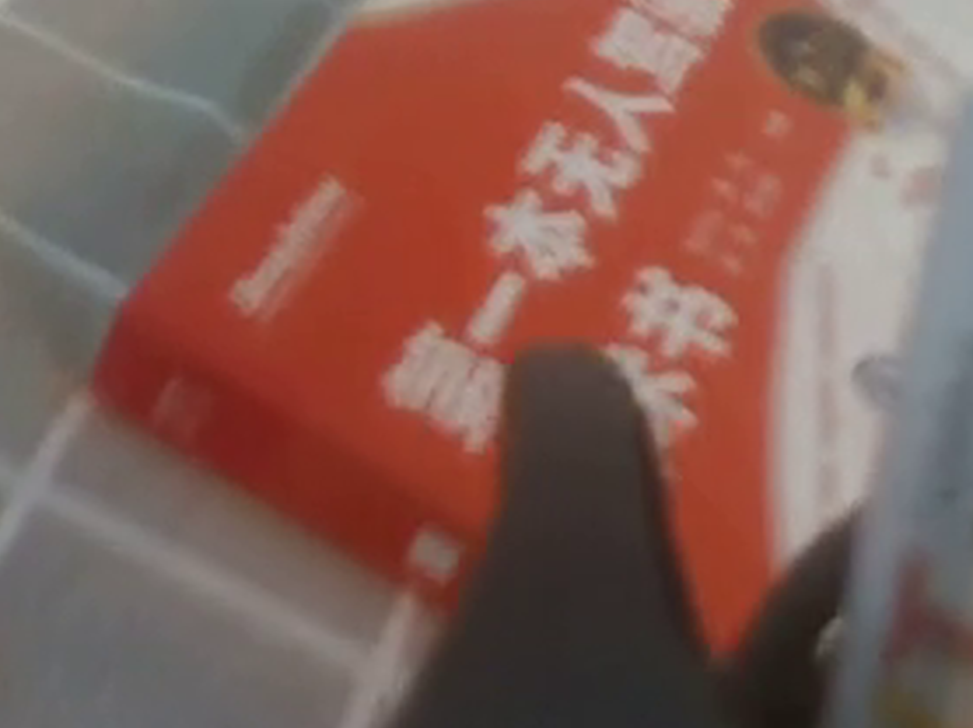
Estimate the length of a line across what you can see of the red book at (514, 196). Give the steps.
Physical size ≈ 9.1 cm
Edge pixels: (296, 87), (869, 373)
Size in pixels = √((869 - 296)² + (373 - 87)²) = 640 px
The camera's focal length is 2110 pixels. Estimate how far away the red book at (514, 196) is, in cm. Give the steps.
Distance = focal length × physical size / size in pixels = 2110 × 9.1 / 640 = 30.0 cm
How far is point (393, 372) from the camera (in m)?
0.272
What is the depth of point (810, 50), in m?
0.355
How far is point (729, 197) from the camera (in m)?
0.319
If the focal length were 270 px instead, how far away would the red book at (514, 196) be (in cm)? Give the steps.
Distance = focal length × physical size / size in pixels = 270 × 9.1 / 640 = 3.8 cm
